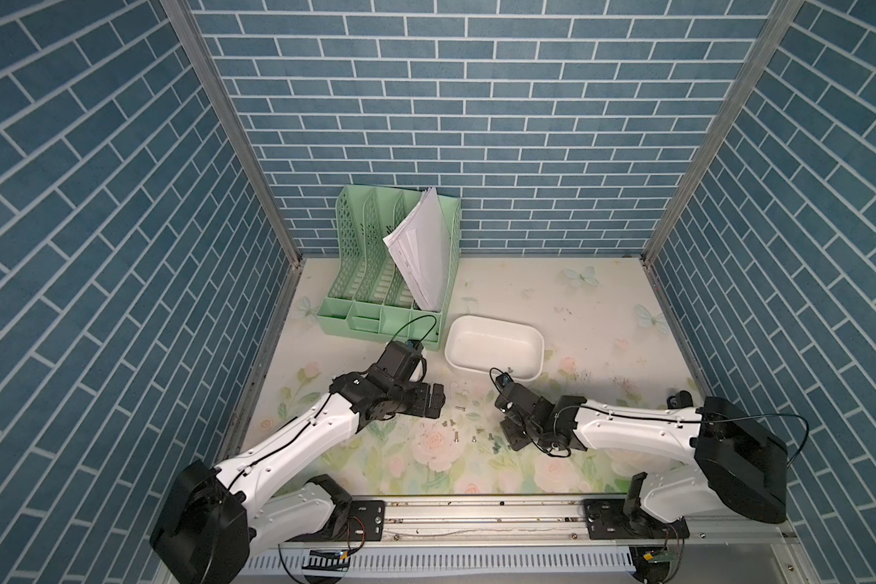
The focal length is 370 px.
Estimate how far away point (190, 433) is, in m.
0.782
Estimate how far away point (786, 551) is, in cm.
72.3
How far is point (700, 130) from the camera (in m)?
0.942
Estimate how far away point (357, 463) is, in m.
0.825
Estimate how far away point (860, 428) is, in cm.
61.6
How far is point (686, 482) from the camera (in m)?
0.549
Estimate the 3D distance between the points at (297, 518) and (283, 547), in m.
0.260
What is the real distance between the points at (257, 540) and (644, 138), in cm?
112.7
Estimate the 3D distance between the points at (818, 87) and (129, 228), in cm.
125.4
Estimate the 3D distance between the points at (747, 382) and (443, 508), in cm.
74.5
